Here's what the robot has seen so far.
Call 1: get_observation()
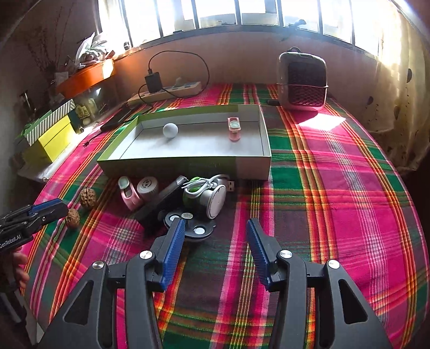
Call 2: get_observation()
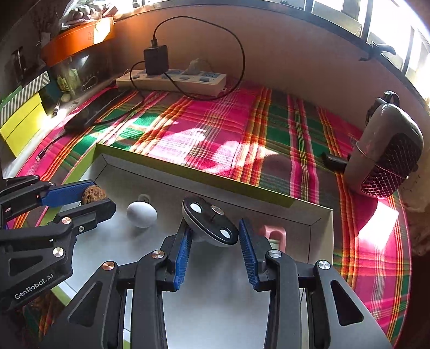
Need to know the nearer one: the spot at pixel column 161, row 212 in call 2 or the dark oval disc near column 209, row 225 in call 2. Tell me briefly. The dark oval disc near column 209, row 225 in call 2 is nearer the lens.
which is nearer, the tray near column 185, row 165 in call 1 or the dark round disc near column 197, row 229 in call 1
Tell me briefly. It's the dark round disc.
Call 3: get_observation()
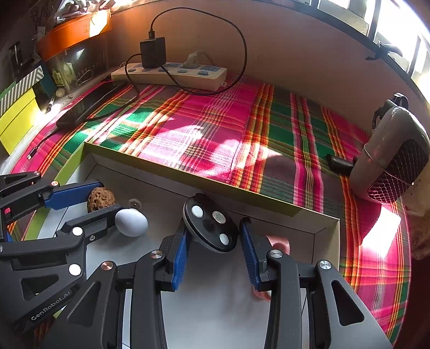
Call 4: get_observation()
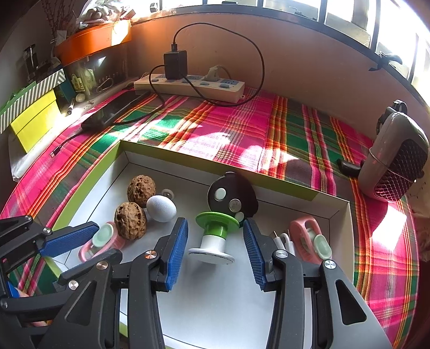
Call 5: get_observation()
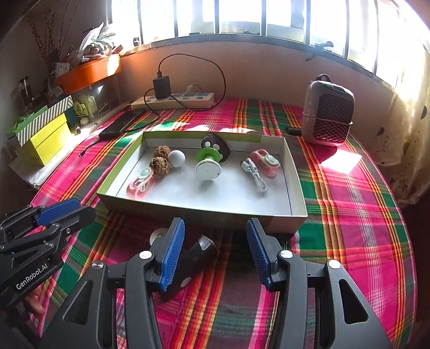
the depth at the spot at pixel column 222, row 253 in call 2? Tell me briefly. Its depth is about 12.5 cm.
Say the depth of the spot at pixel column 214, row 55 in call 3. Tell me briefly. Close to 31.7 cm.
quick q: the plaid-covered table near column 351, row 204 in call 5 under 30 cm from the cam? yes
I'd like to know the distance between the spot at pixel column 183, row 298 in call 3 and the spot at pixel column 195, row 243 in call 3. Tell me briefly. roughly 4.4 cm
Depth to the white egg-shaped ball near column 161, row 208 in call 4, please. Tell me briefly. Roughly 12.5 cm from the viewpoint.
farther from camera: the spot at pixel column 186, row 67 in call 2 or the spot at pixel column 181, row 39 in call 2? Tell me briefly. The farther one is the spot at pixel column 186, row 67 in call 2.
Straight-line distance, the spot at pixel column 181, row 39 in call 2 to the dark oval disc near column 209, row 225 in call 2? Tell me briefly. Looks like 43.5 cm.
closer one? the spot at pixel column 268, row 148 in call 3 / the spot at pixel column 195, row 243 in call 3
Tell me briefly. Pretty sure it's the spot at pixel column 195, row 243 in call 3.
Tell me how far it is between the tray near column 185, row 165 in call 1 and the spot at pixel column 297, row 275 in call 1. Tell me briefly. It comes to 16.0 cm.
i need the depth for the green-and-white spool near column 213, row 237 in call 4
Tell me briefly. I'd say 10.7 cm.
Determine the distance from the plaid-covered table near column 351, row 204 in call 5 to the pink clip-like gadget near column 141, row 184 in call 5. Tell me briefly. My estimate is 30.2 cm.
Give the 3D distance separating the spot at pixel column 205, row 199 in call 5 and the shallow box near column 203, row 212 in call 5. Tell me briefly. Best guess: 5.2 cm.
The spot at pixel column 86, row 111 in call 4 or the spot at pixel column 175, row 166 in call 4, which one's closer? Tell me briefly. It's the spot at pixel column 175, row 166 in call 4.
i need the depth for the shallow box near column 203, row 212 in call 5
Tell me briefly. I'd say 15.5 cm.
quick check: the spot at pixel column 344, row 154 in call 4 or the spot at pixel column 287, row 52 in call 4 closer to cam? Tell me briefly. The spot at pixel column 344, row 154 in call 4, it seems.
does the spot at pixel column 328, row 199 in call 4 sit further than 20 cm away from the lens no
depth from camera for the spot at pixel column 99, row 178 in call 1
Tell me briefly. Approximately 23.7 cm.
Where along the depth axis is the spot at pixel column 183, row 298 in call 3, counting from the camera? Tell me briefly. About 9.4 cm.
